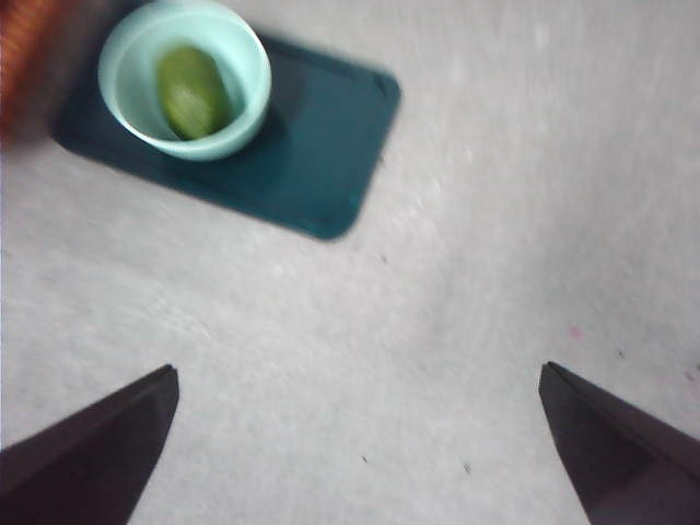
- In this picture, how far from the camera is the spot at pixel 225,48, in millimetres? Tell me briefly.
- The spot at pixel 225,48 sits 392 mm from the camera.
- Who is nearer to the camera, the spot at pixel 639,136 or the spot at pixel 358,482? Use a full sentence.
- Checking the spot at pixel 639,136 against the spot at pixel 358,482, the one with less depth is the spot at pixel 358,482.
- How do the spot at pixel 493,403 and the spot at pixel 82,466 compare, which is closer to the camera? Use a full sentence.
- Between the spot at pixel 82,466 and the spot at pixel 493,403, the nearer to the camera turns out to be the spot at pixel 82,466.
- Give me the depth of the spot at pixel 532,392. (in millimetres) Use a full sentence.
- The range from the camera to the spot at pixel 532,392 is 377 mm.
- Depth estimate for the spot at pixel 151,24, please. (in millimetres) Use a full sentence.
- Measured from the camera, the spot at pixel 151,24 is 375 mm away.
